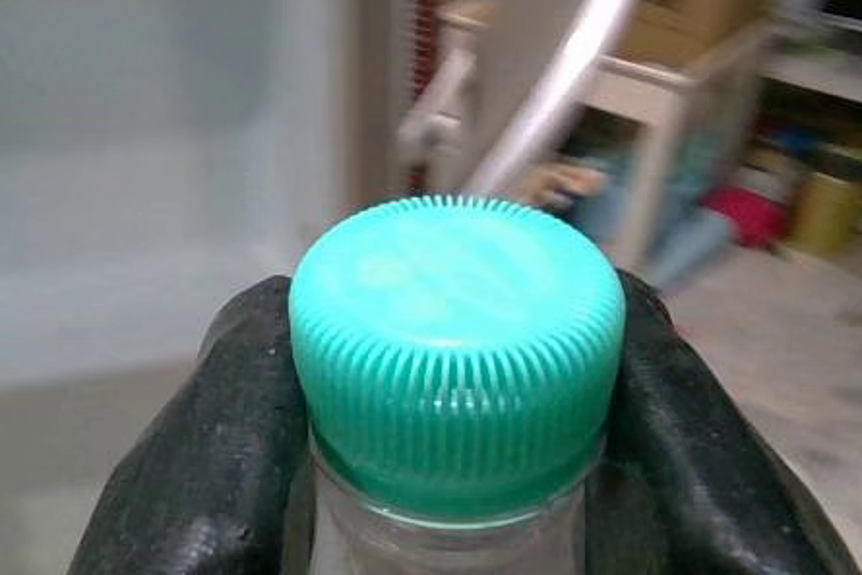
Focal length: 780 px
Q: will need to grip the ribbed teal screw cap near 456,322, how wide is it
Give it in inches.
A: Roughly 1.1 in
